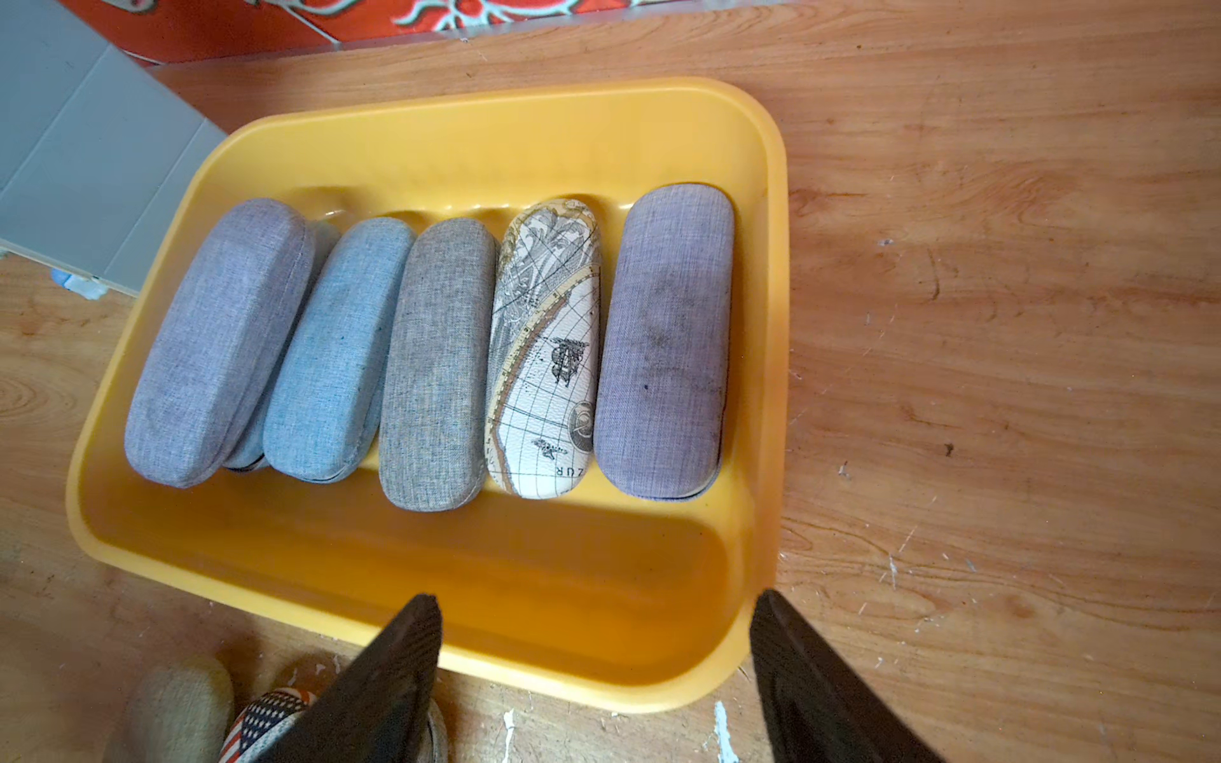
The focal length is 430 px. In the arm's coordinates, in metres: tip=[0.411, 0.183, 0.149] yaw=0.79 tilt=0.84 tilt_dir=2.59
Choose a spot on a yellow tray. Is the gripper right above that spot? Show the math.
Yellow tray: at (595, 592)
Going straight down, the gripper lands at: (663, 575)
Offset right in the picture ≈ -0.034 m
Offset up in the picture ≈ -0.008 m
Picture right, in the arm's axes = (cos(yaw), sin(yaw)) = (cos(0.79), sin(0.79)) = (0.704, 0.710)
Picture up, in the arm's axes = (-sin(yaw), cos(yaw)) = (-0.710, 0.704)
Move = offset right * picture right + offset up * picture up = -0.034 * (0.704, 0.710) + (-0.008) * (-0.710, 0.704) = (-0.018, -0.030) m
Target = tip + move = (0.411, 0.183) + (-0.018, -0.030) = (0.393, 0.153) m
Distance to move = sqrt((-0.018)^2 + (-0.030)^2) = 0.035 m
Lined up (within 0.02 m)? 0.035 >= 0.02, so no
